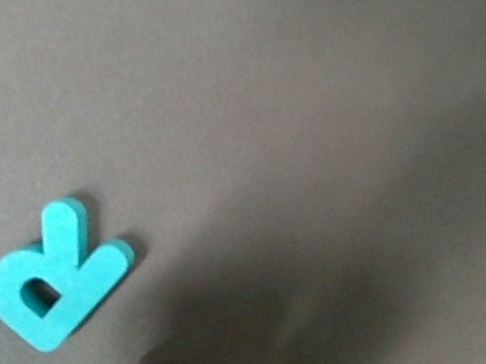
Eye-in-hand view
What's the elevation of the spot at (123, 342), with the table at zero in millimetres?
0

